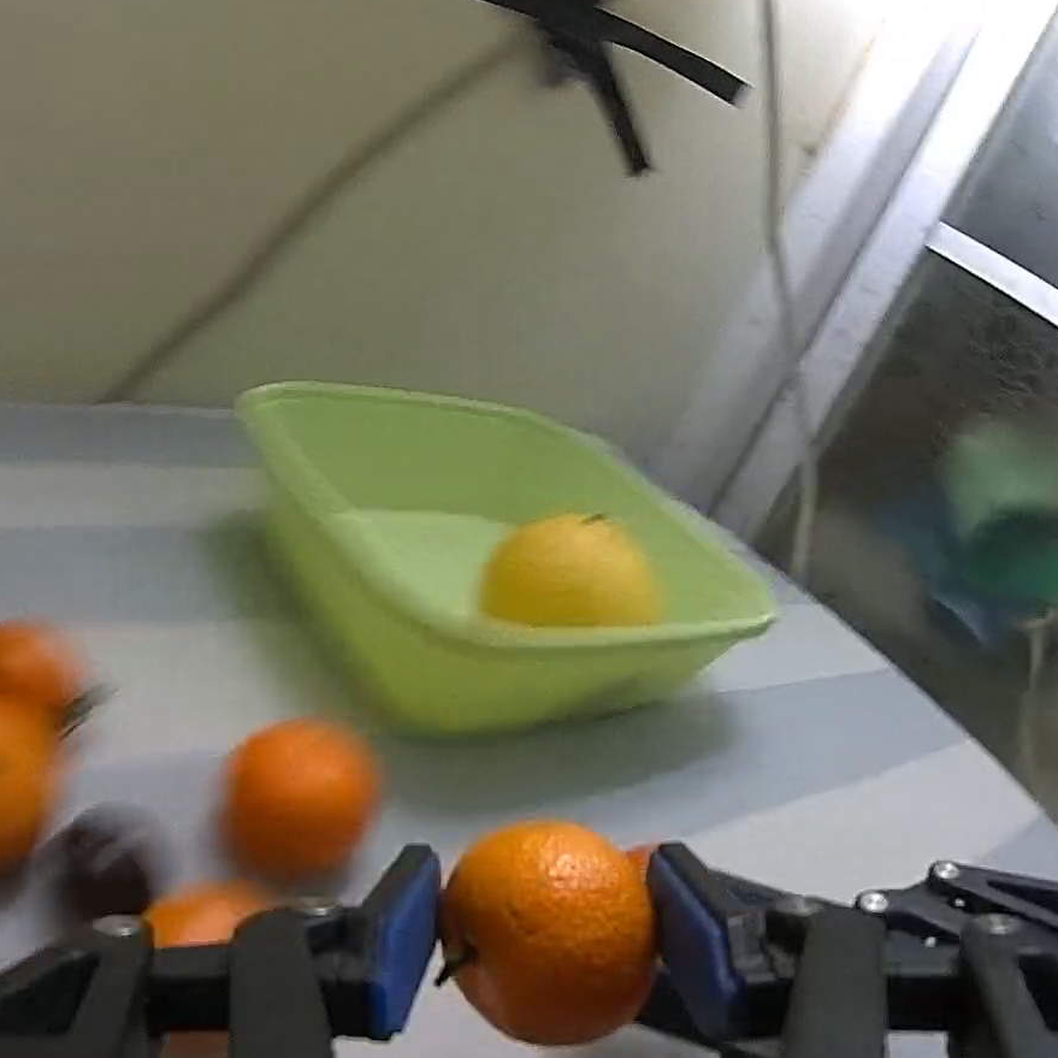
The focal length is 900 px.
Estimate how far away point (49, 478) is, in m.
0.321
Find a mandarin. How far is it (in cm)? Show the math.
Location: (550, 928)
Opposite edges: (444, 939), (654, 927)
Apparent span = √((654 − 444)² + (939 − 927)²) = 210 px
True span ≈ 3.1 cm
Depth = focal length × true span ÷ apparent span = 900 × 3.1 ÷ 210 = 13.3 cm
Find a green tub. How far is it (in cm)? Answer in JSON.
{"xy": [596, 661], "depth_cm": 28.5}
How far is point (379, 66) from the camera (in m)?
0.344
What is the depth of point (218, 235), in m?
0.360
